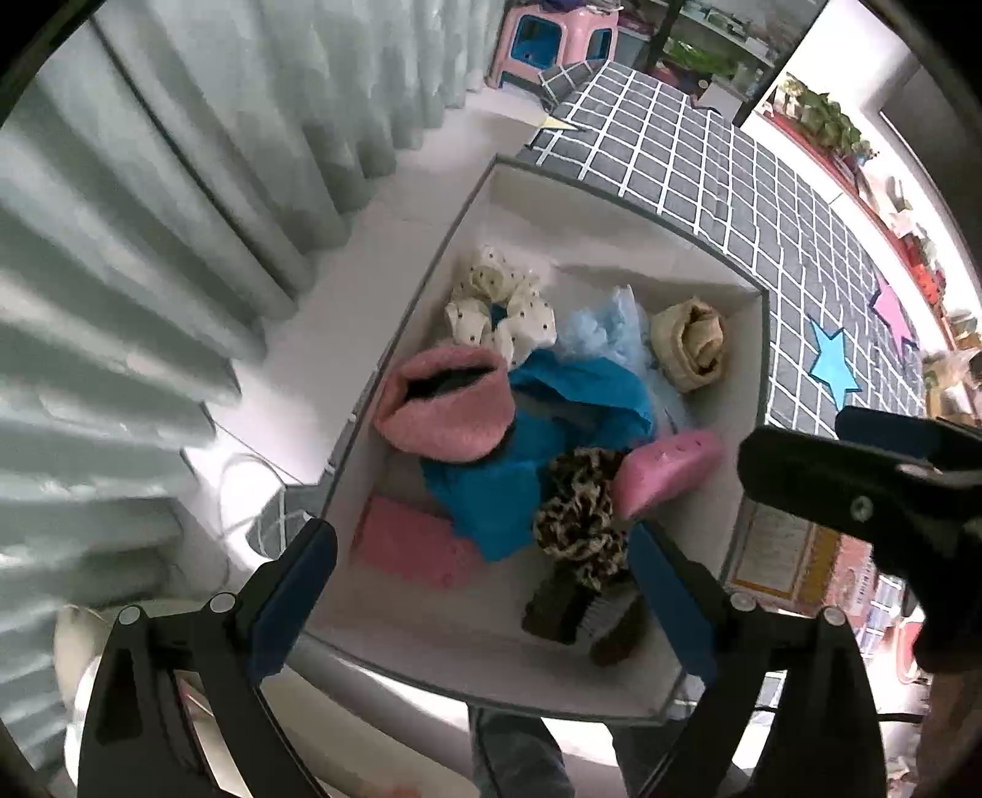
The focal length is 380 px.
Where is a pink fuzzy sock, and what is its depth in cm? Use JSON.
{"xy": [444, 411], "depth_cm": 16.0}
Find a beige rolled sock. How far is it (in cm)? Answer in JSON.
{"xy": [690, 343], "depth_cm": 20.8}
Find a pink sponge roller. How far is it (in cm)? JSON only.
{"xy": [665, 469], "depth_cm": 18.1}
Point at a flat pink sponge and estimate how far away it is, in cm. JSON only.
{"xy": [411, 541], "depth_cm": 21.7}
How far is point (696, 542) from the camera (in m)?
0.191
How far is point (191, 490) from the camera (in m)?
0.729
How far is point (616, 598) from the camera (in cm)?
19.1
